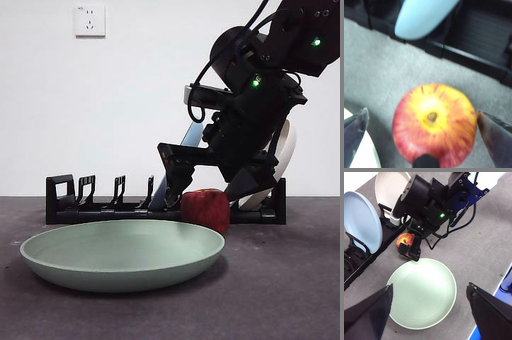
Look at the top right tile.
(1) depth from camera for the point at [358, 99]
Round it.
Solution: Roughly 19 cm
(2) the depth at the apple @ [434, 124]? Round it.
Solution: Roughly 11 cm
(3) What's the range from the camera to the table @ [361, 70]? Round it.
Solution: Roughly 20 cm
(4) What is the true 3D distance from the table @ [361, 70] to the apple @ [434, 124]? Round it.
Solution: Roughly 14 cm
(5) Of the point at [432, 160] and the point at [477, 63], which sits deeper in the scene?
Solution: The point at [477, 63]
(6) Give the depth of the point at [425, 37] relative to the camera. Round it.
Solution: Roughly 19 cm
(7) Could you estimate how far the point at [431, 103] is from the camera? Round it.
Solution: Roughly 12 cm
